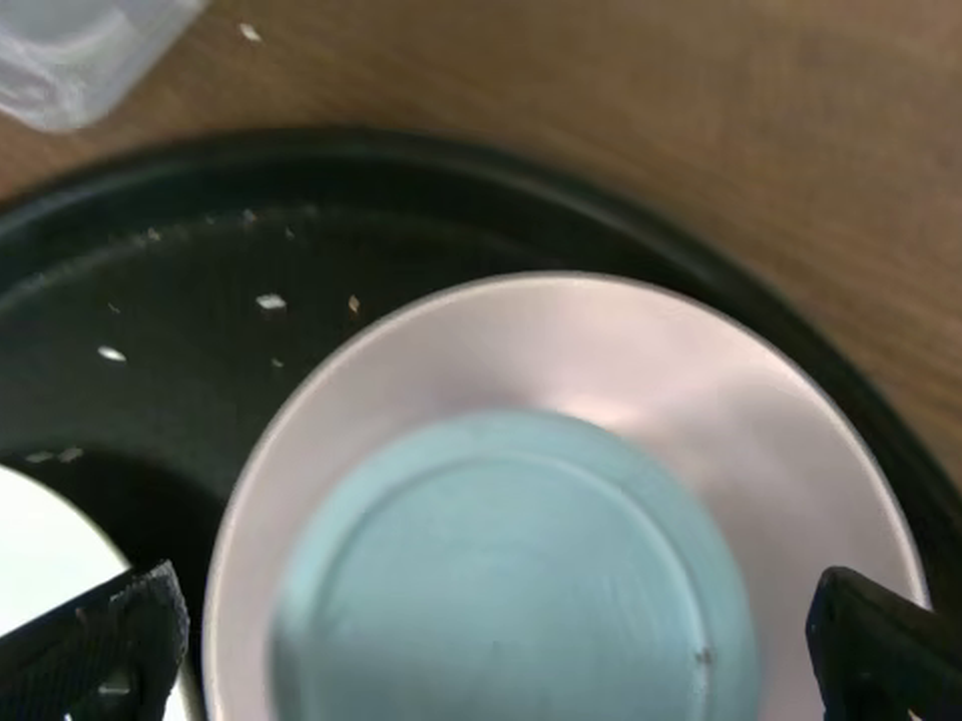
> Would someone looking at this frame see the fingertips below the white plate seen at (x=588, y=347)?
yes
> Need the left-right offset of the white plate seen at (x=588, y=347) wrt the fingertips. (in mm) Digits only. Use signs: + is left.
-20
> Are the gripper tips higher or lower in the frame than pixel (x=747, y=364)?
lower
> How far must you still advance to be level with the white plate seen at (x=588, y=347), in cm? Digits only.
4.9
